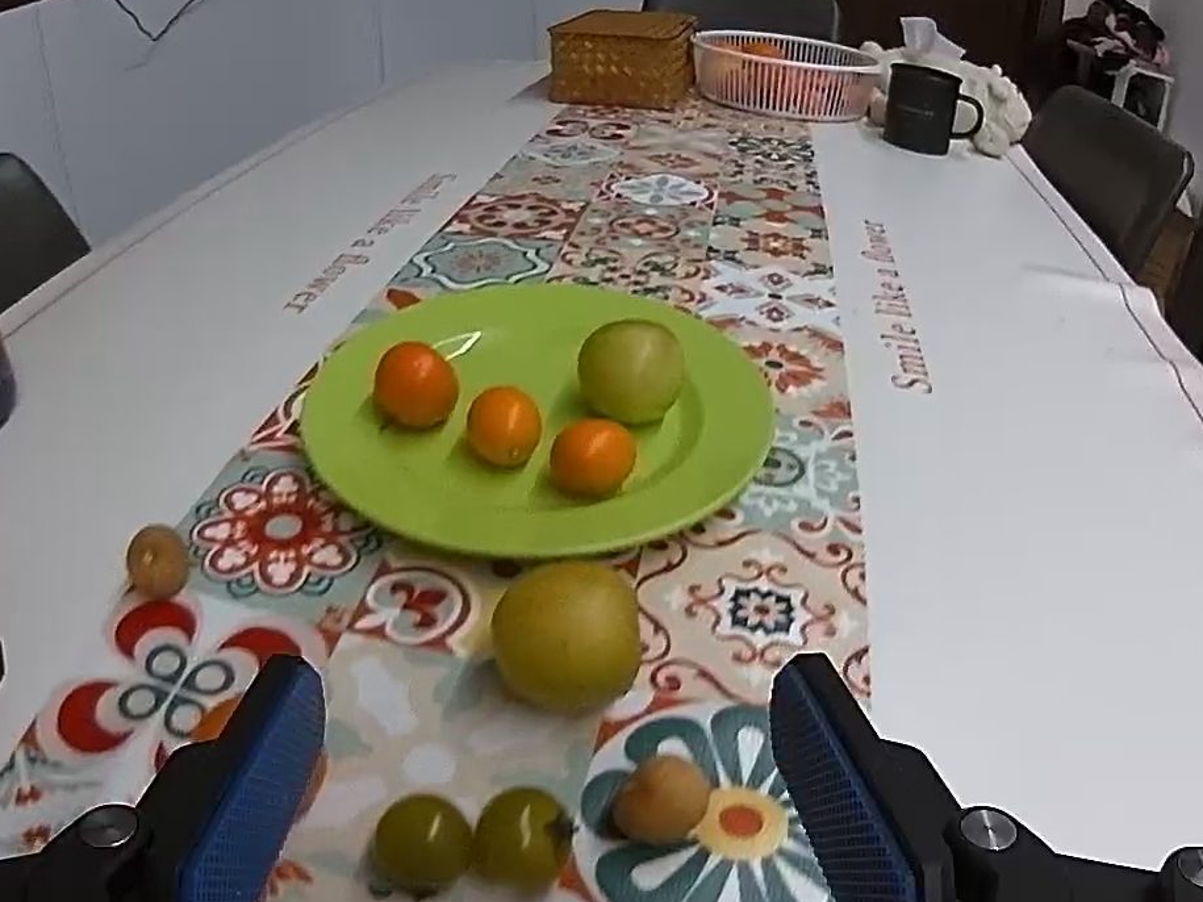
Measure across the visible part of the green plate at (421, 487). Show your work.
Real span ≈ 21.6 cm
Edge pixels: (301, 422), (773, 422)
Span in pixels = 773 − 301 = 472 px
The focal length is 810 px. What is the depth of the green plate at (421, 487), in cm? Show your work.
Depth = focal length × real span ÷ span in pixels = 810 × 21.6 ÷ 472 = 37.1 cm
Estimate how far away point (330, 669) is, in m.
0.276
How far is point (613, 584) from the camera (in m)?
0.250
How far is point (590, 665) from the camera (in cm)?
23.7
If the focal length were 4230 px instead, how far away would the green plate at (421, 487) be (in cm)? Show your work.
Depth = focal length × real span ÷ span in pixels = 4230 × 21.6 ÷ 472 = 193.6 cm
